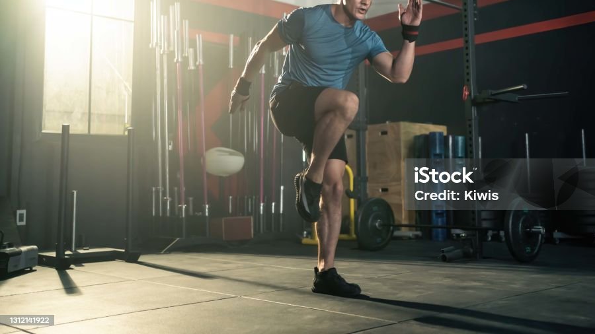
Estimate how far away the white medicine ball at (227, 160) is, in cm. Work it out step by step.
Edges: (204, 161), (244, 161)
Real size ≈ 37.2 cm
Size in pixels = 244 − 204 = 40 px
Focal length ≈ 580 px
Depth = focal length × real size / size in pixels = 580 × 37.2 / 40 = 539.4 cm
